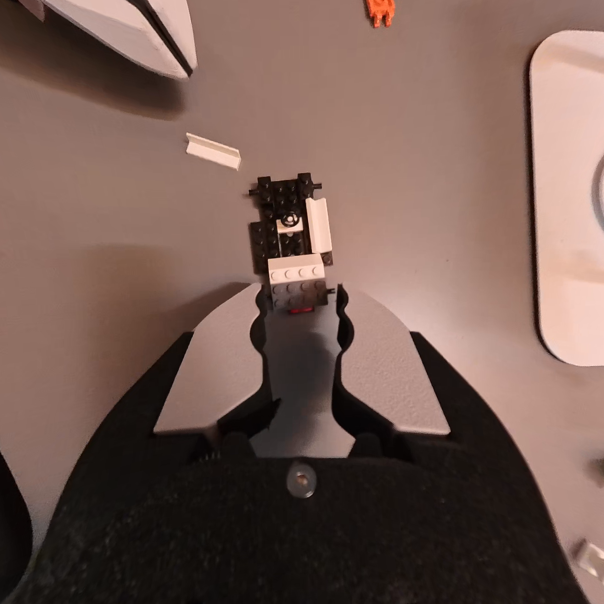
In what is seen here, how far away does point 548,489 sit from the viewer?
170 mm

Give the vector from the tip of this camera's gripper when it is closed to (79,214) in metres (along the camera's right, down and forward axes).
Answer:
(-0.135, -0.045, 0.010)

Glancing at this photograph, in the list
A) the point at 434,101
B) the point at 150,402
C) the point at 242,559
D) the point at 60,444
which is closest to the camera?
the point at 242,559

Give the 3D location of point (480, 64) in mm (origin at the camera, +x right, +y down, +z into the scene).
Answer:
(122, -162, 173)

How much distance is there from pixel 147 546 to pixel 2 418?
0.610 ft

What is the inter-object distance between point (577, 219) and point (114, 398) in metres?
0.321

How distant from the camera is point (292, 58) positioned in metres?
0.164

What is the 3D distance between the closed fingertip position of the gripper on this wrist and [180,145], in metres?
0.119

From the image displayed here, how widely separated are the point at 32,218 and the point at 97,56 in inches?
4.23

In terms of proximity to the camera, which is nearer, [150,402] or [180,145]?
[150,402]

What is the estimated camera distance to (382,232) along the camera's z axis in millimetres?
167

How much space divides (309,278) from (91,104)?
0.172 metres

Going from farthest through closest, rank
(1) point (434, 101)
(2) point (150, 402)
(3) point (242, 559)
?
(1) point (434, 101), (2) point (150, 402), (3) point (242, 559)

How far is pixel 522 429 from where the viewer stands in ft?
0.557

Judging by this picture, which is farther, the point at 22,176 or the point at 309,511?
the point at 22,176

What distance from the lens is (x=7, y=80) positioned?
0.499ft

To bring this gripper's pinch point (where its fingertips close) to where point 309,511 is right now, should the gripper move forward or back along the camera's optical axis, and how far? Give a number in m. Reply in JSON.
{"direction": "back", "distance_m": 0.099}

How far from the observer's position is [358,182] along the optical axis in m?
0.166

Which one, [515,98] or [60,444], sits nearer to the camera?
[60,444]

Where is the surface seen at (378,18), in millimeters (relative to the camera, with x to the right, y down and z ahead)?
(50, -183, 163)

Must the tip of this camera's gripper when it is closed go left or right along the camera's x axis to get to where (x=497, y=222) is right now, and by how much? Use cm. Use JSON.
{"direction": "right", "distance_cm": 13.2}

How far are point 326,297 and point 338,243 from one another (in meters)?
0.039

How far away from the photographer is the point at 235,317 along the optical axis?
3.95 inches

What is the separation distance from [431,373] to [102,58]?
24.9 cm

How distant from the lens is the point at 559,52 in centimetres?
17.3

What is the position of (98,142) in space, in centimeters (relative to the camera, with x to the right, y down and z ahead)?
(-12.5, -9.8, 15.5)

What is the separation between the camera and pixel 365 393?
0.233 ft
